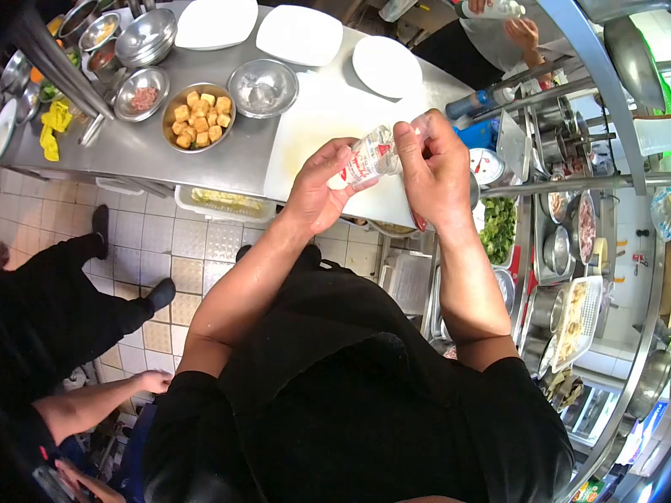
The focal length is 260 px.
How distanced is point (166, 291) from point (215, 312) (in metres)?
1.15

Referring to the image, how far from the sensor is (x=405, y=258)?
1305 millimetres

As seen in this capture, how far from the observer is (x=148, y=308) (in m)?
1.09

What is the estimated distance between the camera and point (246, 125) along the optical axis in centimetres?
54.7

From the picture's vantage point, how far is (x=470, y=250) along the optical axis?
0.907 ft

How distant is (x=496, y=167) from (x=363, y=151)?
586 mm

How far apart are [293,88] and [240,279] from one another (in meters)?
0.45

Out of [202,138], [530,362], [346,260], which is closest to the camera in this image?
[202,138]

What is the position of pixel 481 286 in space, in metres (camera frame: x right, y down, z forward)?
(0.191, 0.049, 0.302)

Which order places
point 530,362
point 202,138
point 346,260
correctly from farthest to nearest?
point 346,260
point 530,362
point 202,138

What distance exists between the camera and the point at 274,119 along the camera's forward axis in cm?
55.2

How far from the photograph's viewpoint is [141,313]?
1042mm

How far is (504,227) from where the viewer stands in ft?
3.25

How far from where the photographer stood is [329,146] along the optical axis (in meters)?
0.34

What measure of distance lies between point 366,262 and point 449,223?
131.8 centimetres

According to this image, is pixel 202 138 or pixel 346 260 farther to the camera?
pixel 346 260

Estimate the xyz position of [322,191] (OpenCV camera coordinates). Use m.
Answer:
(-0.018, -0.077, 0.327)

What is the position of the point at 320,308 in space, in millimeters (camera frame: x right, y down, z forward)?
(-18, 69, 309)

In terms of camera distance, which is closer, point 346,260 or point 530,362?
point 530,362

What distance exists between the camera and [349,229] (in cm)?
156.9

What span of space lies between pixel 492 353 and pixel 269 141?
0.61 metres

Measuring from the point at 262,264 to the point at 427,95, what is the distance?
0.74 meters
